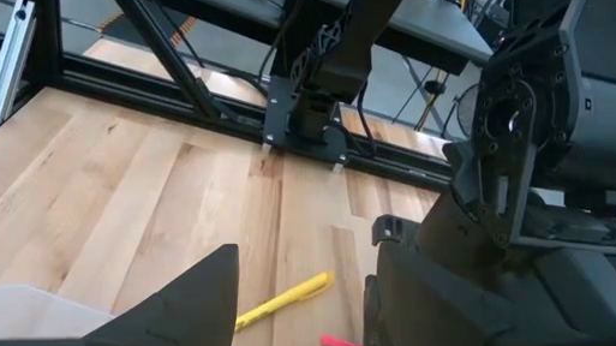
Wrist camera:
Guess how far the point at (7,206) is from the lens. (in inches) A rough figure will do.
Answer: 13in.
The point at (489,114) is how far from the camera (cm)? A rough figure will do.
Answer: 19cm.
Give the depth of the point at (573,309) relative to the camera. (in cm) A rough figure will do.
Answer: 16cm.
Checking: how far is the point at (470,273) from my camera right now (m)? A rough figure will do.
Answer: 0.20m.
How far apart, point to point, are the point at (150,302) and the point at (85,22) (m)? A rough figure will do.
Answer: 2.97m.
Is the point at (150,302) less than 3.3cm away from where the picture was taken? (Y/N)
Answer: N.
